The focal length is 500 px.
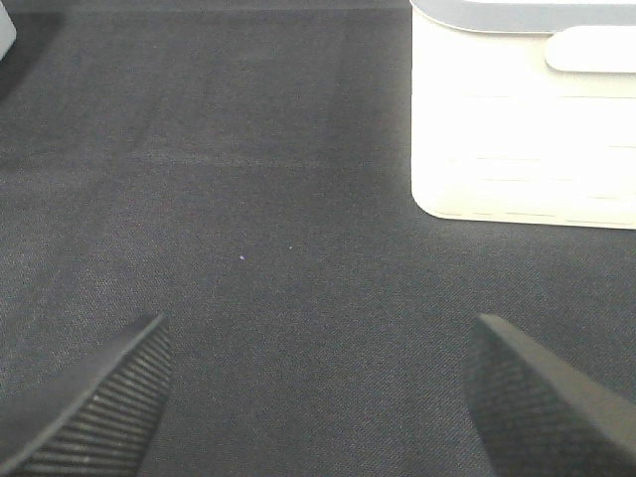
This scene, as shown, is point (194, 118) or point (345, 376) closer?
point (345, 376)

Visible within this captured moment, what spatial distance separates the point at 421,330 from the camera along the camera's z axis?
37.2cm

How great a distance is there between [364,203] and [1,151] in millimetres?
389

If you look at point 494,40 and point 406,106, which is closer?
point 494,40

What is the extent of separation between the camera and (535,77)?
0.305m

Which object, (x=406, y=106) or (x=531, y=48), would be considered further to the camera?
(x=406, y=106)

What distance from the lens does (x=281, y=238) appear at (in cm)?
43.5

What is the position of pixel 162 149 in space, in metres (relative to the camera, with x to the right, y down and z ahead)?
(-0.161, -0.074, 0.515)

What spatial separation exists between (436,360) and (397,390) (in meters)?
0.036

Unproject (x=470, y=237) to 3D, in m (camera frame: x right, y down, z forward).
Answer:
(0.129, 0.013, 0.422)

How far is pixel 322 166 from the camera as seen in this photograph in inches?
19.07

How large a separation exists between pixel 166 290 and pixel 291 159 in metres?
0.176

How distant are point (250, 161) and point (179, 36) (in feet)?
0.848

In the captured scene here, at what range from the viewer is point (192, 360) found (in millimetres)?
370

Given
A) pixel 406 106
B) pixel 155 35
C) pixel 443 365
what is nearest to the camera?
pixel 443 365

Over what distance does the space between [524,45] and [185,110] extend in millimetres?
374

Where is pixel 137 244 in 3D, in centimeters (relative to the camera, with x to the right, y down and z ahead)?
(-15.9, 2.1, 44.0)

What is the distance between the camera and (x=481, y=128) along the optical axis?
34.4 cm

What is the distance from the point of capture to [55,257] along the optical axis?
1.436 ft

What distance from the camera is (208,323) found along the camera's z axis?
38.8 cm

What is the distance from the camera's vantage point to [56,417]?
72mm

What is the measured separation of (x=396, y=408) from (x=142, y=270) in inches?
9.23

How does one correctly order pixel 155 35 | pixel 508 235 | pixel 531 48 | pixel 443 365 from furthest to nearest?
pixel 155 35
pixel 508 235
pixel 443 365
pixel 531 48
